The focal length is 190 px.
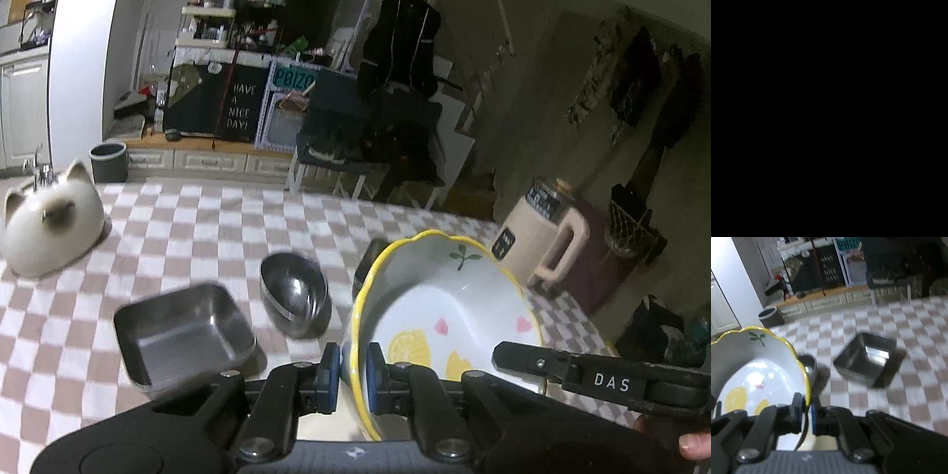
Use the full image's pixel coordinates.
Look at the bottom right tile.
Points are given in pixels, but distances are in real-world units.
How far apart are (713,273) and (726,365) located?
2258mm

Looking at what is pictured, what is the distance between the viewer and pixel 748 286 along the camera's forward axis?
1.961 meters

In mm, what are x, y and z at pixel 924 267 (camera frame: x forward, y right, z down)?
(1433, 854, -763)

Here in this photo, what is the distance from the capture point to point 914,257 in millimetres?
1501

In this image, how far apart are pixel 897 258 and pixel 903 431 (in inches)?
73.51

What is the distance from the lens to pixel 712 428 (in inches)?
2.65

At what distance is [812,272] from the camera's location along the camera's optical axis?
194.3cm

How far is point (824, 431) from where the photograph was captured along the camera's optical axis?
96 millimetres

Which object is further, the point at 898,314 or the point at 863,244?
the point at 863,244

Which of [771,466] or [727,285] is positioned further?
[727,285]

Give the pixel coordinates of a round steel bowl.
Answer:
(808, 363)

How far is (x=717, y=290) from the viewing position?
1.983 m

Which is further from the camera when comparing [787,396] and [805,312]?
[805,312]

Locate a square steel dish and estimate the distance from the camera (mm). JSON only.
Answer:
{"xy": [869, 359], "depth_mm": 459}

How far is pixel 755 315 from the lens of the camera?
2.211 metres

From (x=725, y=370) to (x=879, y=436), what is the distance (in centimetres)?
18.1

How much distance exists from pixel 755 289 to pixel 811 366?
6.302 feet

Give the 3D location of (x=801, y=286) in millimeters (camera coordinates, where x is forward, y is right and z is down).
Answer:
(2056, -304, -779)

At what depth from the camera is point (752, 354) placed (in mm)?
196
